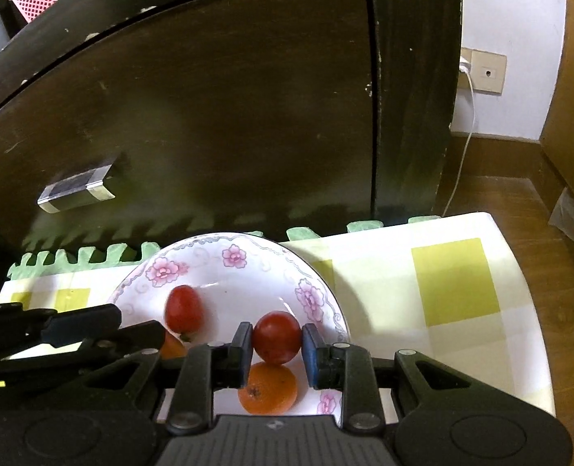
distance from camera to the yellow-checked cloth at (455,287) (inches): 7
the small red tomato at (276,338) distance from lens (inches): 5
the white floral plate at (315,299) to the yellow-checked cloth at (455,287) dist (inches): 4
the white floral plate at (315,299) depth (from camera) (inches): 7
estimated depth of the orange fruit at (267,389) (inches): 6
